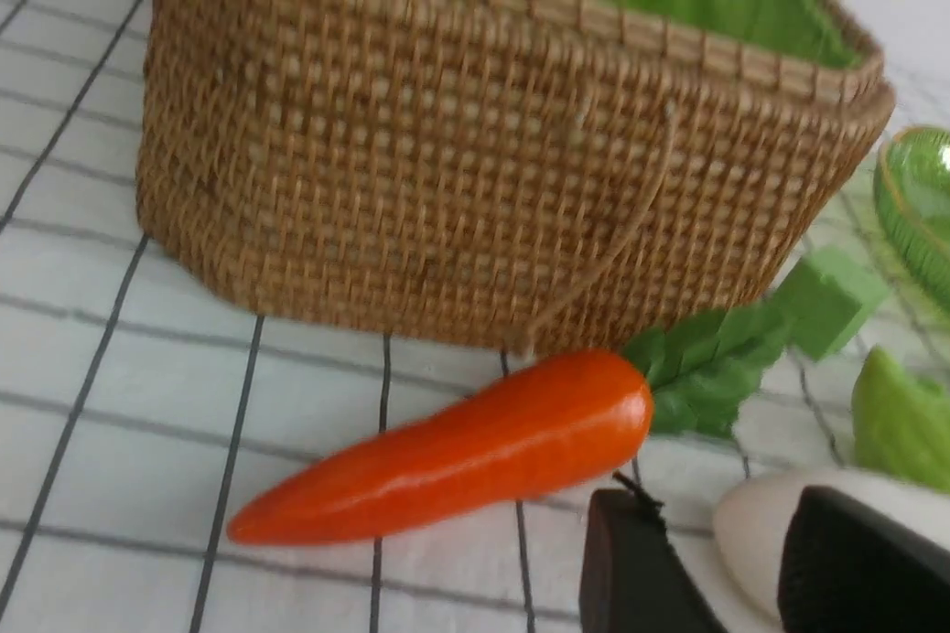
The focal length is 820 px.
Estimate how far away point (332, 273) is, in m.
0.292
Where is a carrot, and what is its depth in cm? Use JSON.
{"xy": [465, 448], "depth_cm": 25.2}
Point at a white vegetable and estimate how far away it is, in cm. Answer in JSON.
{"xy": [749, 548], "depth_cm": 26.9}
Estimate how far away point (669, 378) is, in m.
0.304
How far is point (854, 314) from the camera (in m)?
0.366
